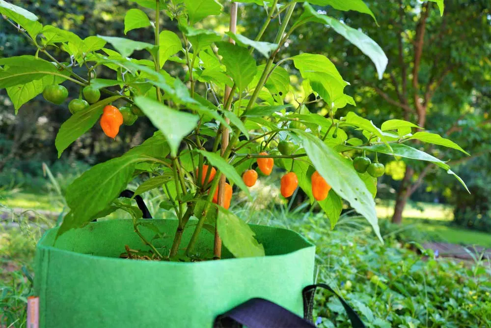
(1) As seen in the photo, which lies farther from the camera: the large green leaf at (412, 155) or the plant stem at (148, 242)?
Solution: plant stem
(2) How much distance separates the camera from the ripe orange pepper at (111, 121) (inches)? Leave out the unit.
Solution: 28.0
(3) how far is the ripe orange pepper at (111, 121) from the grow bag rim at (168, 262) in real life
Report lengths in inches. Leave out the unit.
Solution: 8.1
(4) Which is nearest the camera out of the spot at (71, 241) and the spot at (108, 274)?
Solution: spot at (108, 274)
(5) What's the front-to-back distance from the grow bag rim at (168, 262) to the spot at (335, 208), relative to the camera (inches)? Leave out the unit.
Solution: 7.9
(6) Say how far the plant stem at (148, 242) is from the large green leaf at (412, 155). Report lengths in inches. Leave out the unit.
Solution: 13.8
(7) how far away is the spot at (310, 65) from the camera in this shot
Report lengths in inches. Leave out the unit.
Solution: 28.0
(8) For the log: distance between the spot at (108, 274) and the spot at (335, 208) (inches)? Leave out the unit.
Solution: 12.8
